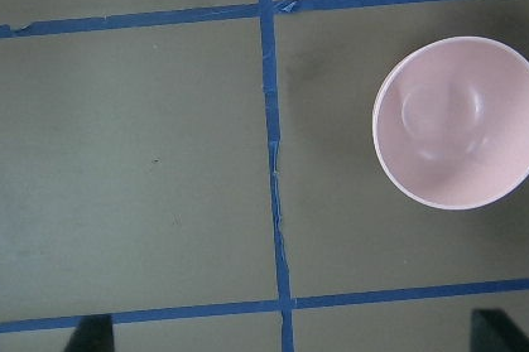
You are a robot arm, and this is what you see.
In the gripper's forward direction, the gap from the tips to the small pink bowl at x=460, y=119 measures 11.1 in.
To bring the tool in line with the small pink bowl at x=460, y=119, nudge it right.
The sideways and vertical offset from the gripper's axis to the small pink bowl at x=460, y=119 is 5.7 in right and 1.0 in up.
